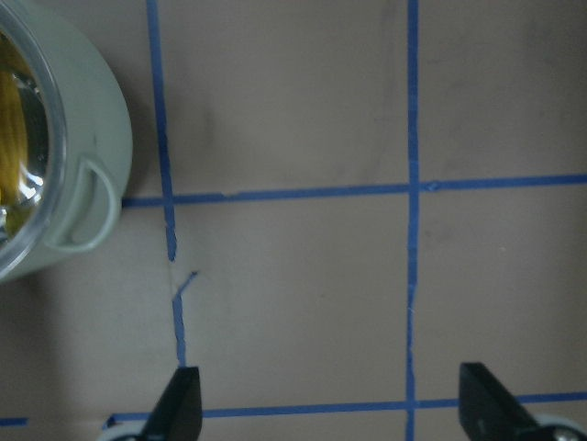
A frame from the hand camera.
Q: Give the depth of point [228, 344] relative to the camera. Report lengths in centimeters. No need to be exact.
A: approximately 45 cm
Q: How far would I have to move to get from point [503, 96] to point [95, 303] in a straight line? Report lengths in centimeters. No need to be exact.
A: approximately 46 cm
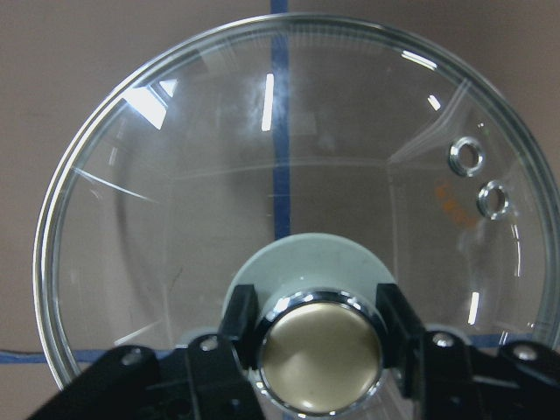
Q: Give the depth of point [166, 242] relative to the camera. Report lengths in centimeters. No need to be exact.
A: approximately 26 cm
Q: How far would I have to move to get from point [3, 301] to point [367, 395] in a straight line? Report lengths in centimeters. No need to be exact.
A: approximately 24 cm
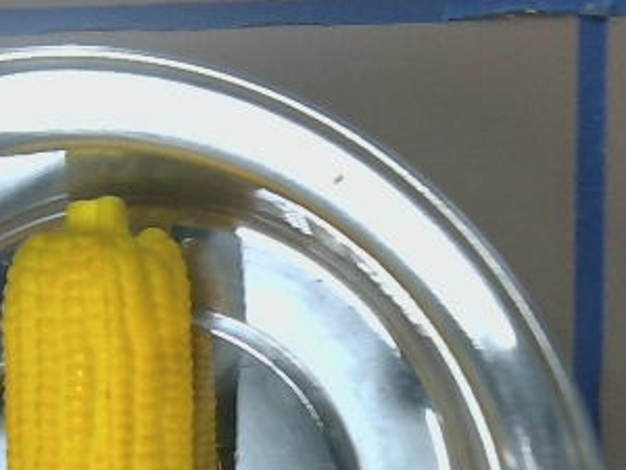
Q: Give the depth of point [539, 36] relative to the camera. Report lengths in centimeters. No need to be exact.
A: approximately 34 cm
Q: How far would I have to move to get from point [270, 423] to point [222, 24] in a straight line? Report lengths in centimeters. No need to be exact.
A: approximately 14 cm
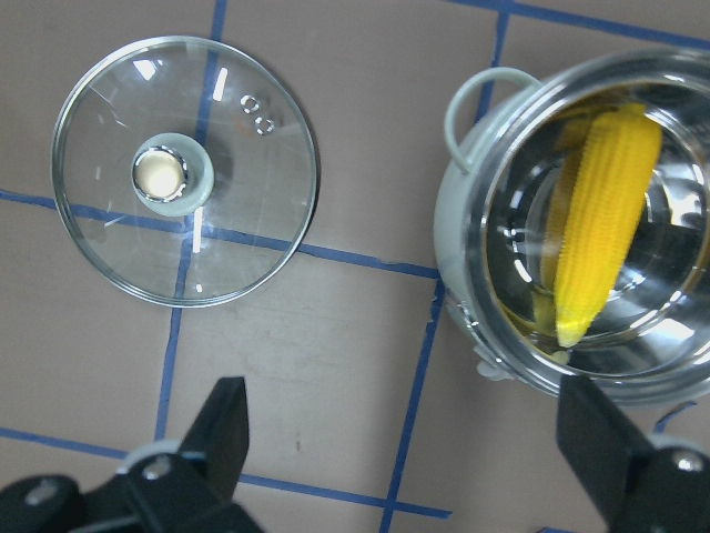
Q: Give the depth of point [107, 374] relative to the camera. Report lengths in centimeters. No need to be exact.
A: approximately 50 cm
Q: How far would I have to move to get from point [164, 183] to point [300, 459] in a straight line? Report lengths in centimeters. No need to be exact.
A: approximately 29 cm
